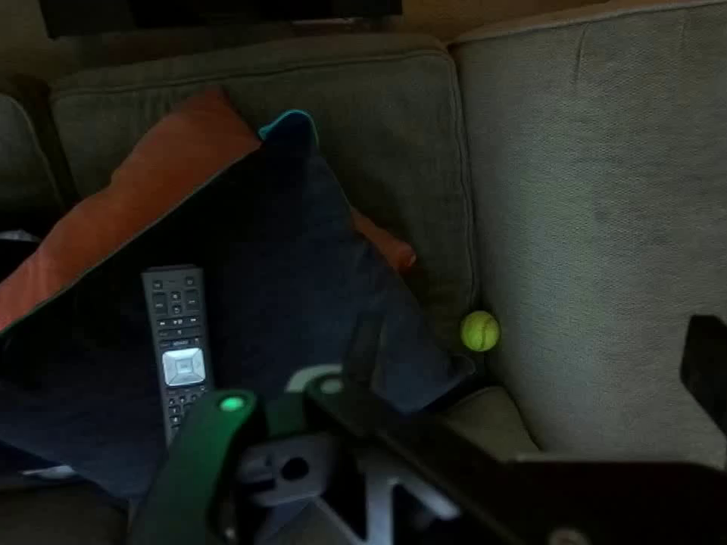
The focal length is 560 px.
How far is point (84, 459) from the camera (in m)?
0.526
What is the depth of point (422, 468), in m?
0.084
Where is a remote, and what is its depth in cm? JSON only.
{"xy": [179, 333], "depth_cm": 50.1}
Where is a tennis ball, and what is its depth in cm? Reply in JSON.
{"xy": [480, 331], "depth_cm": 85.3}
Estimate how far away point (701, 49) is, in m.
0.571
